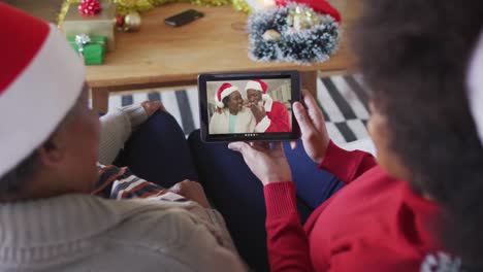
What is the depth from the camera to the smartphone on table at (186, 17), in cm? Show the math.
Opposite edges: (166, 24), (201, 11)
Real size parallel to the image plane ≈ 12.3 cm
Size in pixels = √((201 - 166)² + (24 - 11)²) = 37 px
Focal length ≈ 510 px
Depth = focal length · real size / size in pixels = 510 · 12.3 / 37 = 169.5 cm
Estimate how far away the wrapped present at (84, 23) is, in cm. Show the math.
Opposite edges: (59, 27), (115, 27)
Real size parallel to the image plane ≈ 16.4 cm
Size in pixels = 115 - 59 = 56 px
Depth = focal length · real size / size in pixels = 510 · 16.4 / 56 = 149.4 cm
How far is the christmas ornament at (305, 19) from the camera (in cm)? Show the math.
Opposite edges: (287, 19), (320, 19)
Real size parallel to the image plane ≈ 10.3 cm
Size in pixels = 320 - 287 = 33 px
Depth = focal length · real size / size in pixels = 510 · 10.3 / 33 = 159.2 cm
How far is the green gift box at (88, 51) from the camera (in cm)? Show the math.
Opposite edges: (68, 39), (107, 39)
Real size parallel to the image plane ≈ 11.3 cm
Size in pixels = 107 - 68 = 39 px
Depth = focal length · real size / size in pixels = 510 · 11.3 / 39 = 147.8 cm
